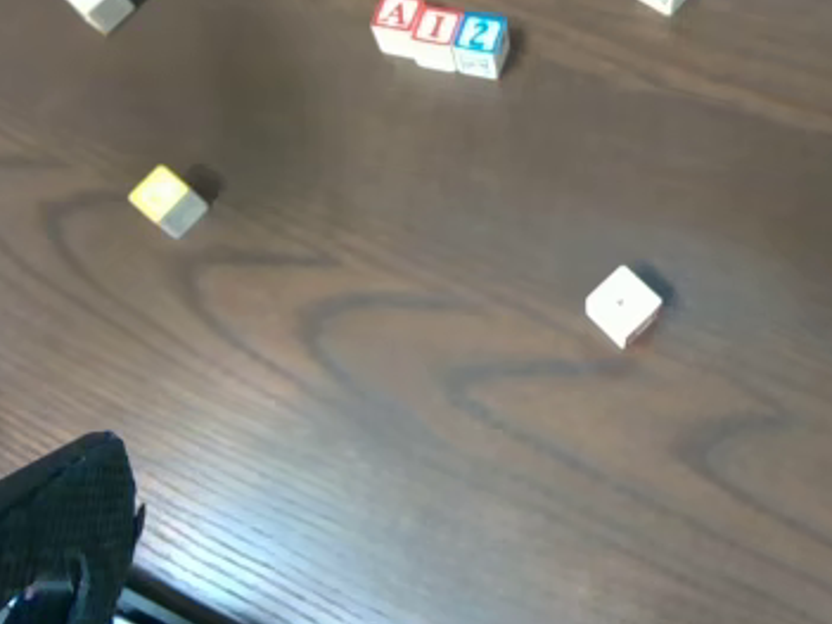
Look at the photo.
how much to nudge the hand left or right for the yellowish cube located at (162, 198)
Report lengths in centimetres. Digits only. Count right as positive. -21.3
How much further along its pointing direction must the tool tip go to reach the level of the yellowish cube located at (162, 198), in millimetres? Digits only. 370
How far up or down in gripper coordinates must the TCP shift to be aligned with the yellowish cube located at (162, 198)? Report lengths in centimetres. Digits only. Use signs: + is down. 12.5
